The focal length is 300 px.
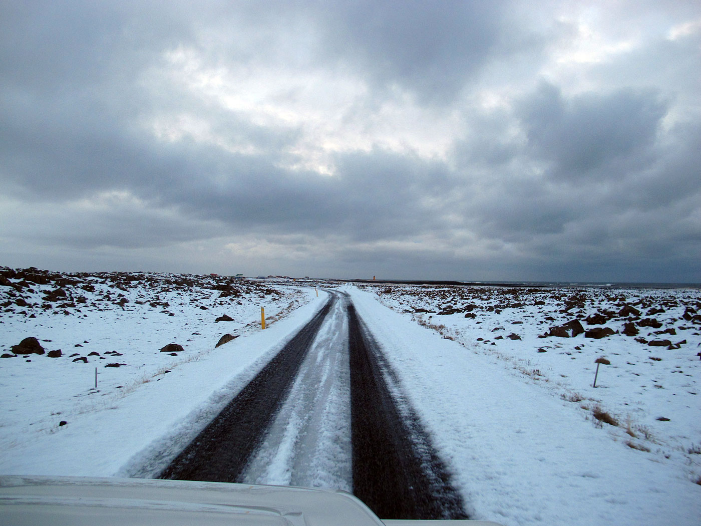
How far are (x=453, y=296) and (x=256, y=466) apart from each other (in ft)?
140

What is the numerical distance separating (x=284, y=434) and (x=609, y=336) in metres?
13.9

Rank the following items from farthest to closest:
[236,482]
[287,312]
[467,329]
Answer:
1. [287,312]
2. [467,329]
3. [236,482]

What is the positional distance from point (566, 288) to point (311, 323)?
7704 cm

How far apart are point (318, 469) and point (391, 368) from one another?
502 centimetres

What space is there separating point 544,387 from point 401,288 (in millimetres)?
65412

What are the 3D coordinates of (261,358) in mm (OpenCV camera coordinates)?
(-2751, 2968, 9133)

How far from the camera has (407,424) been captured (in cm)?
518

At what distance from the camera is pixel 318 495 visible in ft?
7.61

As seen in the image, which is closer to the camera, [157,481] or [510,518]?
[157,481]

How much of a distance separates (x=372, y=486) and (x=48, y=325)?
1676 cm

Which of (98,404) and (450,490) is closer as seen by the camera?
(450,490)

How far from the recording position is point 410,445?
14.7ft

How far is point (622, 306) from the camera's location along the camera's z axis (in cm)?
1927

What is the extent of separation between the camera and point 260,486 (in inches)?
94.4

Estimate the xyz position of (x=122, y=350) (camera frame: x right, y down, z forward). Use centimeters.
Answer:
(-845, 324, 1095)

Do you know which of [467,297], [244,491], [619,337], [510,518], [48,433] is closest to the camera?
[244,491]

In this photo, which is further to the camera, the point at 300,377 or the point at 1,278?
the point at 1,278

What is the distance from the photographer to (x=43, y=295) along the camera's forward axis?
57.7 feet

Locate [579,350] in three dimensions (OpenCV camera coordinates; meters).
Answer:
(8.26, 3.17, 10.64)

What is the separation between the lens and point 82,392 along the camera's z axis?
22.7 feet

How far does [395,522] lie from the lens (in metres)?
2.70

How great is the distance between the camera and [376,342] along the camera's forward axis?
12.0 metres
